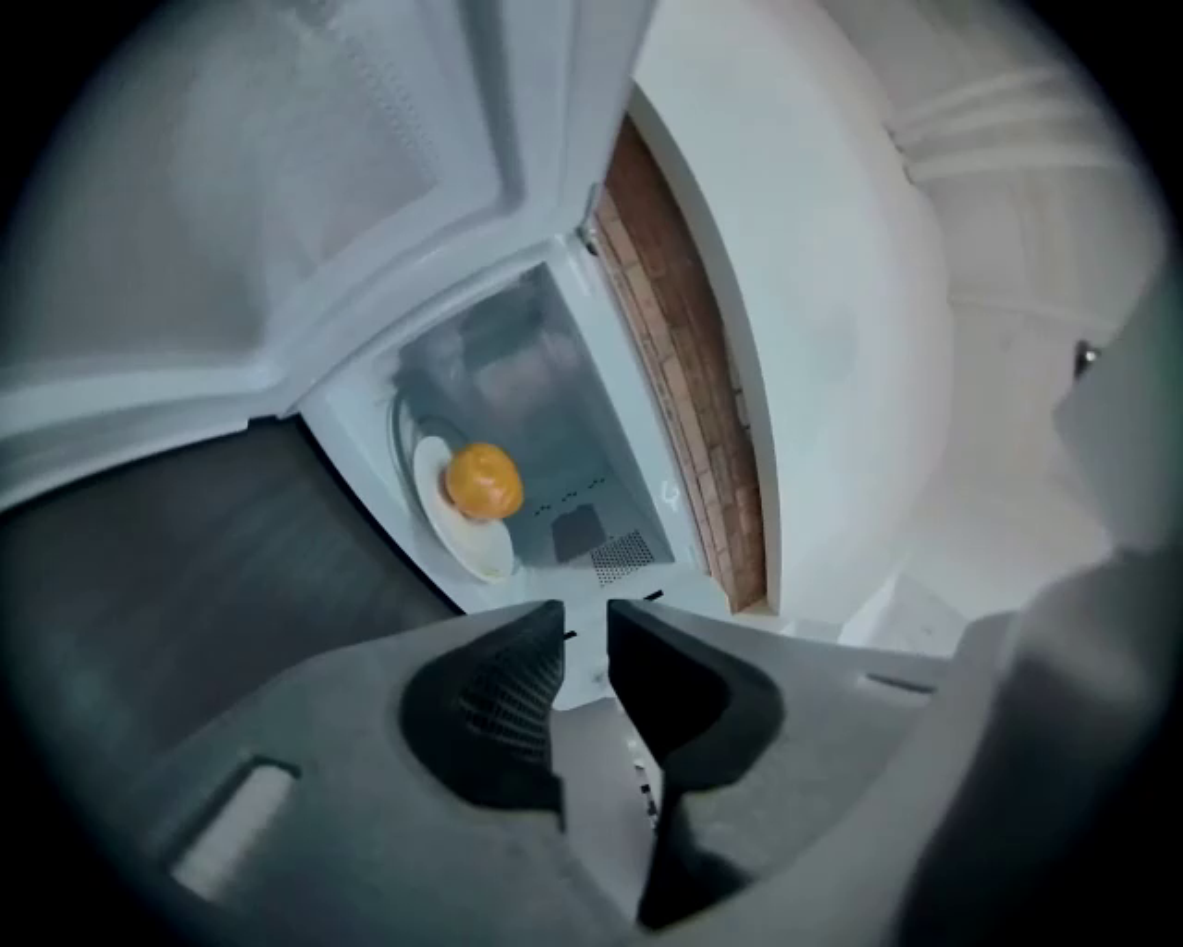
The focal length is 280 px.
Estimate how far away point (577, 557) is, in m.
0.33
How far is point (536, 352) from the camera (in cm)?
42.6
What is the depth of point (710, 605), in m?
0.27
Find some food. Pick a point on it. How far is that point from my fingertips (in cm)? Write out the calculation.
Where the fingertips would meet: at (611, 598), depth ~ 11.0 cm
Food: at (483, 481), depth ~ 22.5 cm
Ahead = object depth - fingertip depth = 22.5 - 11.0 = 11.5 cm
Right of the fingertips ~ -10.0 cm
Down from the fingertips ~ -4.4 cm
Straight-line distance = sqrt(ahead**2 + right**2 + down**2) = sqrt(11.5**2 + (-10.0)**2 + (-4.4)**2) = 15.9 cm
